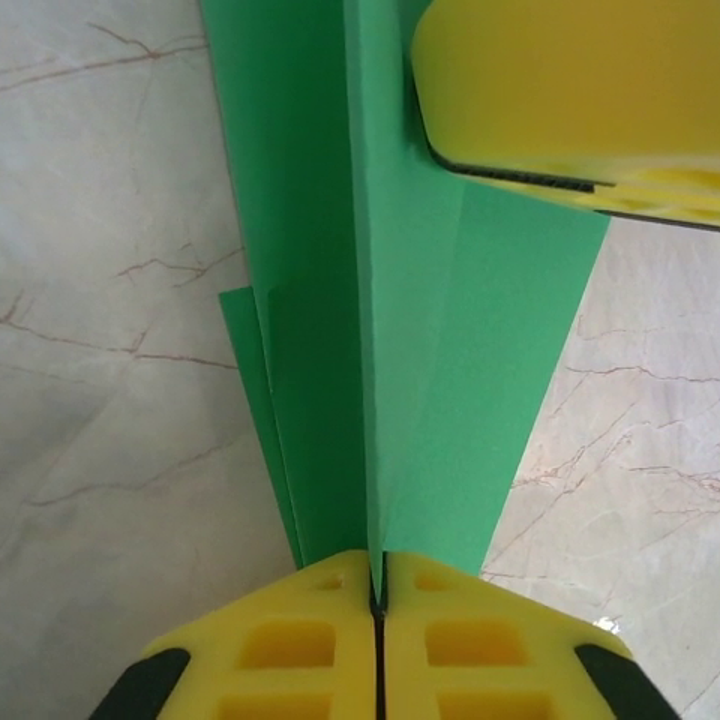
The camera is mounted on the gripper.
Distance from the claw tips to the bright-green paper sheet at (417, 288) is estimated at 5 cm.
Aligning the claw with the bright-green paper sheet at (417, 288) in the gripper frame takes 1 cm right and 4 cm up.
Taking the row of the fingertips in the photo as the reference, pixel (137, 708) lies below it.
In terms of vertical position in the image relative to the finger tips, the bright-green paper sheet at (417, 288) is further up.
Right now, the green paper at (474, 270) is 6 cm from the gripper tips.
